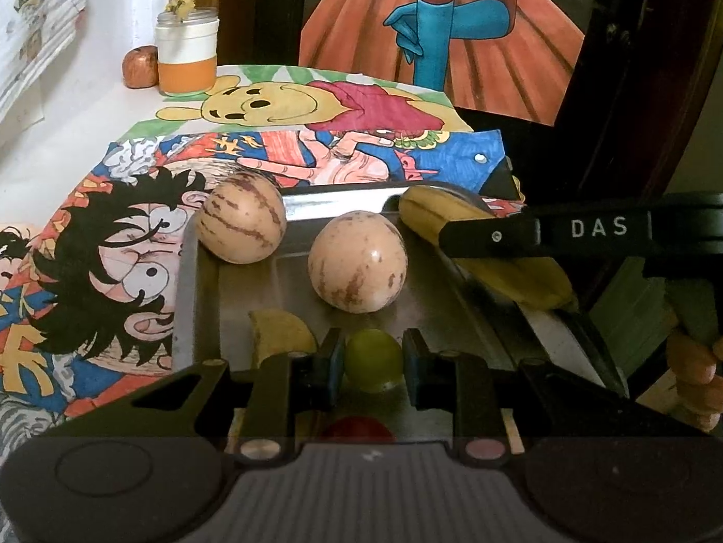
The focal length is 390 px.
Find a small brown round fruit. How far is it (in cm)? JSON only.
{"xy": [241, 223], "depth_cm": 18.6}
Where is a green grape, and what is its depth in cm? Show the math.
Location: (373, 356)
Opposite edges: (373, 328), (373, 393)
Apparent span = 393 - 328 = 65 px
True span ~ 2.6 cm
Distance = focal length * true span / apparent span = 390 * 2.6 / 65 = 15.6 cm
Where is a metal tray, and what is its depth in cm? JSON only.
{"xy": [456, 314], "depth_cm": 20.6}
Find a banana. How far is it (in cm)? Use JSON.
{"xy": [531, 282], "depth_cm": 18.0}
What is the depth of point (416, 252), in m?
0.241
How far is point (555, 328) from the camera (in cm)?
18.9
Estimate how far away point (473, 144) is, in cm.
32.9
